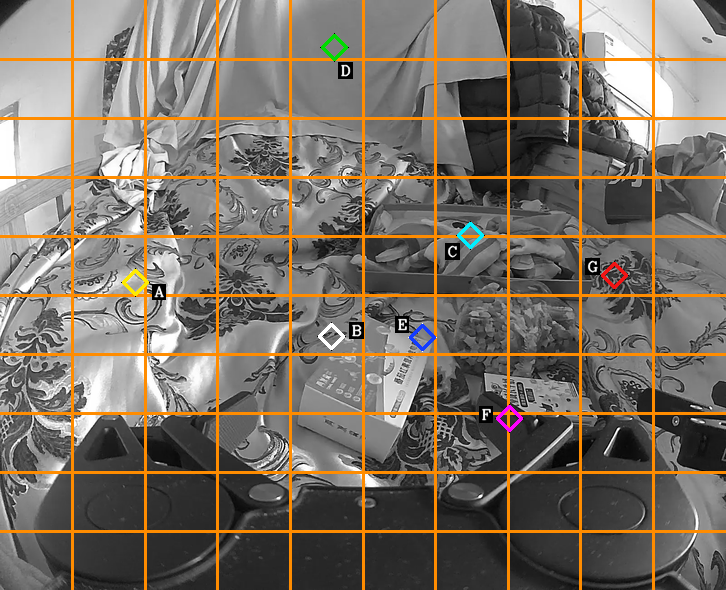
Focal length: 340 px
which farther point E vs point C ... Point C
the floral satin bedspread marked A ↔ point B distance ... 237 mm
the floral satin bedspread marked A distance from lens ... 321 mm
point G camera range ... 425 mm
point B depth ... 357 mm
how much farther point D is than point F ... 732 mm
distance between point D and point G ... 1012 mm
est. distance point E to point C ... 182 mm
